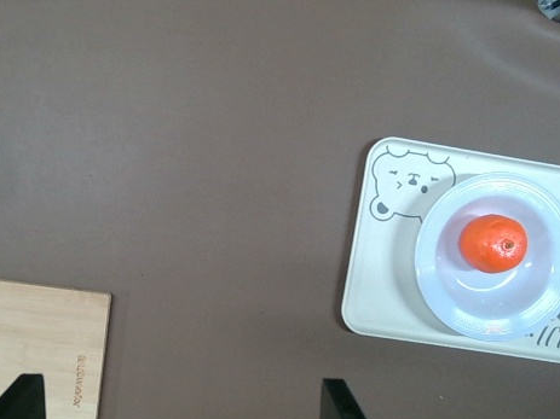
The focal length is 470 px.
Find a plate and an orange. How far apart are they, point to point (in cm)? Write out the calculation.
Plate: pixel (548, 295), depth: about 64.1 cm
Orange: pixel (491, 243), depth: about 58.3 cm
Gap across the image: about 13.6 cm
Depth gap = 64.1 - 58.3 = 5.8 cm
Straight-line distance = sqrt(gap across the image^2 + depth gap^2) = sqrt(13.6^2 + 5.8^2) = 14.8 cm
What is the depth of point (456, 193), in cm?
62.8
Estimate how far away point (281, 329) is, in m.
0.632
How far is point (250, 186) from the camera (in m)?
0.624
